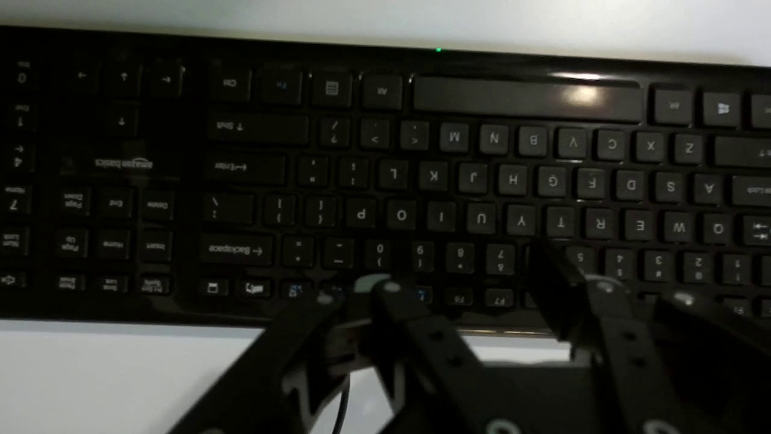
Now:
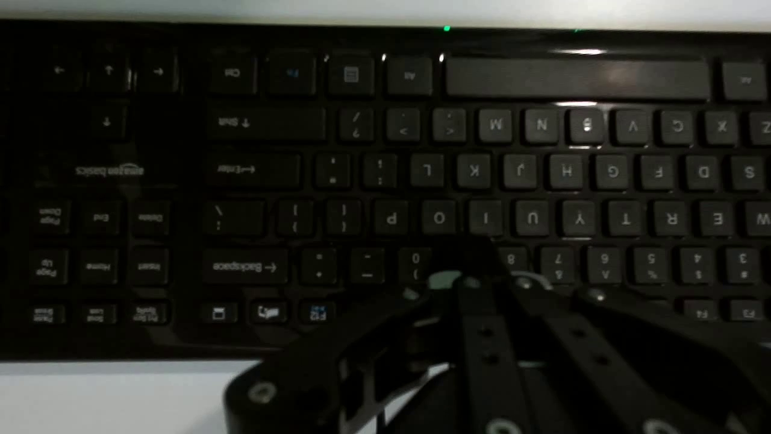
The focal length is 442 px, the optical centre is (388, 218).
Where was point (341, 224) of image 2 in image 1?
[318, 217]
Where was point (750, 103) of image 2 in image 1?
[677, 126]
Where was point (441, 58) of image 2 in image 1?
[410, 76]
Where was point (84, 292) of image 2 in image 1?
[101, 265]
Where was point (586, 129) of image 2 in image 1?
[533, 143]
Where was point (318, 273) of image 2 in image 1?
[297, 258]
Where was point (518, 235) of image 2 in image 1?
[469, 232]
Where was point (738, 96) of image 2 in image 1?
[666, 120]
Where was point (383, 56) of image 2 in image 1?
[360, 73]
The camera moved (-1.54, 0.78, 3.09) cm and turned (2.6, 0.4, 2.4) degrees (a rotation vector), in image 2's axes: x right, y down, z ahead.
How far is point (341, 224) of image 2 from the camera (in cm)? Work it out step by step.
Same point in image 1: (318, 217)
Lens distortion: small
Without the rotation = (318, 217) rotated by (-2.6, -0.4, -2.4) degrees = (315, 240)
Shift in x = 315 − 341 = -26 px
Pixels from centre = 315 − 388 = -73 px
Depth = (focal length × move right − pixels from centre × move ahead) ÷ shift = (442 × (-1.54) − (-73) × 3.09) ÷ (-26) = (-680.68 − (-225.57)) ÷ (-26) = -455.11 ÷ (-26) = 17.5 cm
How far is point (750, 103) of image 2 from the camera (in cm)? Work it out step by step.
Same point in image 1: (677, 126)
Lens distortion: small
Without the rotation = (677, 126) rotated by (-2.6, -0.4, -2.4) degrees = (666, 135)
Shift in x = 666 − 750 = -84 px
Pixels from centre = 666 − 388 = 278 px
Depth = (focal length × move right − pixels from centre × move ahead) ÷ shift = (442 × (-1.54) − 278 × 3.09) ÷ (-84) = (-680.68 − 859.02) ÷ (-84) = -1539.7 ÷ (-84) = 18.3 cm
